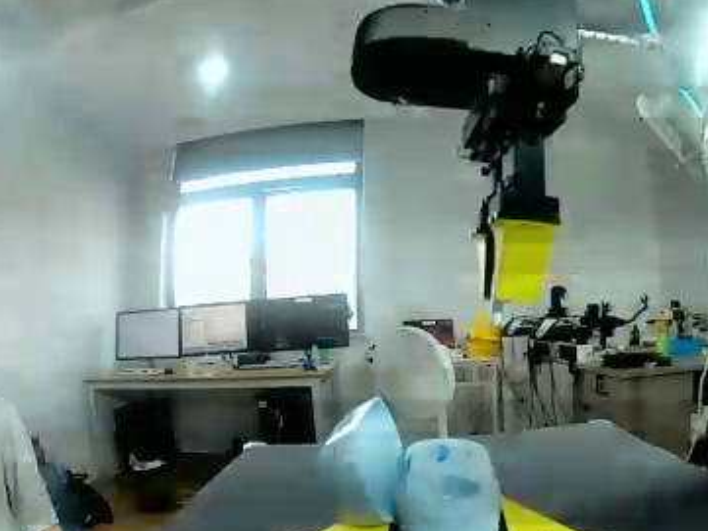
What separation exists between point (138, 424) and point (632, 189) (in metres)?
4.11

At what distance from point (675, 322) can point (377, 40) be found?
2.67m

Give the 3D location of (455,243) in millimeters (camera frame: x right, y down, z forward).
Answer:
(716, -162, 2879)

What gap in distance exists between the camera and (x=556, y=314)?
1.90 meters

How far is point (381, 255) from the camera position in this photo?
2943 millimetres

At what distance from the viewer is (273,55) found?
222.1cm

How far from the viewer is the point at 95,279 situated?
8.412ft

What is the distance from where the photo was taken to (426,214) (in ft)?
9.67

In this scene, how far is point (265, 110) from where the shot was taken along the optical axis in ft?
9.22

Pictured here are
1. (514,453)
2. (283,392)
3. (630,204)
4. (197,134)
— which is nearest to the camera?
(514,453)

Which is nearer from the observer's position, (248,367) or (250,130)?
(248,367)

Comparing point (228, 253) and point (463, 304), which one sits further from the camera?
point (228, 253)

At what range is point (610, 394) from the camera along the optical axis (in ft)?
4.39

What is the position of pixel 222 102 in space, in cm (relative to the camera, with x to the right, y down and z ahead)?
(-94.9, -114.7, 263.1)

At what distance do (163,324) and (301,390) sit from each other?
114.1 centimetres

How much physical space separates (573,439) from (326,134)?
287.9cm

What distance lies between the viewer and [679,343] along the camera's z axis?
4.953ft

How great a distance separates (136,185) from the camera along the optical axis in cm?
309.1

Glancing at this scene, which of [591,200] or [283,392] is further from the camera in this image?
[591,200]

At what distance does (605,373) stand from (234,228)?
270.9cm

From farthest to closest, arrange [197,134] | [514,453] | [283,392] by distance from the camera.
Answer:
1. [197,134]
2. [283,392]
3. [514,453]

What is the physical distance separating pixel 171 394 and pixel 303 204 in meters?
1.70

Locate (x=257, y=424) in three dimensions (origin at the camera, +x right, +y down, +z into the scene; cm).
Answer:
(-69.3, 104.0, 262.9)
